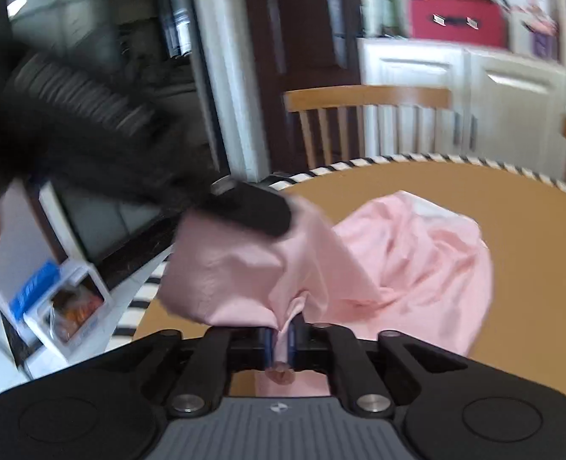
Prompt: I want to know how far pixel [501, 245] is from the camera.
Options: 39.2 centimeters | 19.2 centimeters
Response: 39.2 centimeters

Prompt: What is the Euclidean distance between pixel [251, 25] and pixel [460, 5]?
Options: 157.6 centimeters | 226.0 centimeters | 109.9 centimeters
Response: 157.6 centimeters

Prompt: Pixel [224, 454] is how far from the camera?
Options: 4.1 centimeters | 2.4 centimeters | 7.1 centimeters
Response: 4.1 centimeters

